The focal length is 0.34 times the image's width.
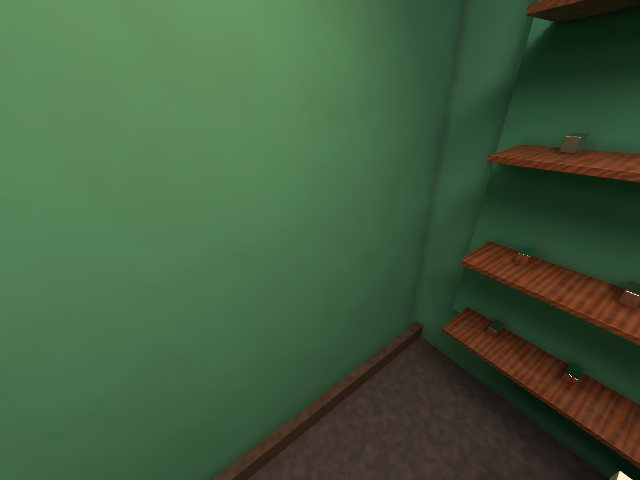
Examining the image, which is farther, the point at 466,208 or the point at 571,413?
the point at 466,208

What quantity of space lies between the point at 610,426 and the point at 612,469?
57.4 cm

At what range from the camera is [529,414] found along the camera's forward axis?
1407 mm

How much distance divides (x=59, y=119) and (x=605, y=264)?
1676 mm

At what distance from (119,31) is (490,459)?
7.202 feet

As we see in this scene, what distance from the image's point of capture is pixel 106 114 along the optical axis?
55.0cm

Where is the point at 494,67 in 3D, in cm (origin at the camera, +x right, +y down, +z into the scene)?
(72.8, -72.0, 101.7)

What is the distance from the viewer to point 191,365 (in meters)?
0.934

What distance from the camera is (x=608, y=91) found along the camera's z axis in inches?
29.94

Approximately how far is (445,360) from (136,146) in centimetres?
209.3

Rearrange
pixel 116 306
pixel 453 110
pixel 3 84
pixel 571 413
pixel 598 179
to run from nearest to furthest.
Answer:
pixel 3 84
pixel 116 306
pixel 598 179
pixel 571 413
pixel 453 110

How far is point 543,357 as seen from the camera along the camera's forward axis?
1.138m

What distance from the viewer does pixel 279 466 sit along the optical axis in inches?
51.48

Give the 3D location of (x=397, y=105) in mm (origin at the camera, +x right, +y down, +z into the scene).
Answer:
(328, -570, 1033)

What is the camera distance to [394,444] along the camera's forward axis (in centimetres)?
135.6

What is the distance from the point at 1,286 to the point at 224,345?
637 millimetres

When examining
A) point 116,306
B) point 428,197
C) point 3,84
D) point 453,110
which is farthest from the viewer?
point 428,197

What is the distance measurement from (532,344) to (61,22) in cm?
194.2

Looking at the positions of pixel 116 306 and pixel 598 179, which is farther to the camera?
pixel 598 179

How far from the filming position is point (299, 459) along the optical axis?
4.355ft

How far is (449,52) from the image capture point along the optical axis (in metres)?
1.090

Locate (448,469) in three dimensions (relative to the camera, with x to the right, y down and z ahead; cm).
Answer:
(66.0, 117.8, 125.2)

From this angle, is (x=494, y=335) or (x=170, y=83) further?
(x=494, y=335)
